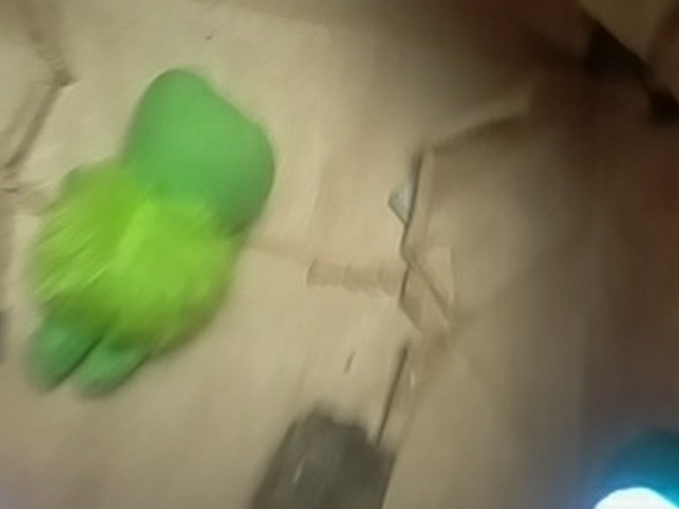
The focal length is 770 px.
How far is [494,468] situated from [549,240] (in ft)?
0.20

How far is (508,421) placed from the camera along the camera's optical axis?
0.21m

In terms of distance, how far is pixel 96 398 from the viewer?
0.19 metres

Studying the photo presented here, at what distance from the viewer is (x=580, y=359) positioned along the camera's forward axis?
0.21 meters

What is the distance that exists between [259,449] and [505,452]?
2.55 inches

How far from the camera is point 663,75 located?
6.46 inches

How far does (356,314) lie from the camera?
20.3cm

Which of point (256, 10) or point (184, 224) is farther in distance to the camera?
point (256, 10)

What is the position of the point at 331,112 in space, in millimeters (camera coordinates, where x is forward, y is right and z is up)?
(207, -2, 38)

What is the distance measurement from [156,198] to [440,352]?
0.281ft

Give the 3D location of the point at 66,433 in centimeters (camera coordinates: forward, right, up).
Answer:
(18.3, -6.6, -4.4)

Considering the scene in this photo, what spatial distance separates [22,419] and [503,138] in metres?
0.14

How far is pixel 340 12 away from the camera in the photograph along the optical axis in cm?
20.9

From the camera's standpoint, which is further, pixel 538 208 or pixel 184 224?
pixel 538 208

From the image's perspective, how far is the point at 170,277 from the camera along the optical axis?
16.8 cm

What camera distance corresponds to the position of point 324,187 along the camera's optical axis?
0.20 meters

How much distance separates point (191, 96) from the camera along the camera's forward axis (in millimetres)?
174

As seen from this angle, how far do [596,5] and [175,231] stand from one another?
101 millimetres

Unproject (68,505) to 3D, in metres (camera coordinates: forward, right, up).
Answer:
(0.181, -0.065, -0.061)

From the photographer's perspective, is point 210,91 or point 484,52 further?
point 484,52

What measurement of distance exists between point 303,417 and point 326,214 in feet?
0.17
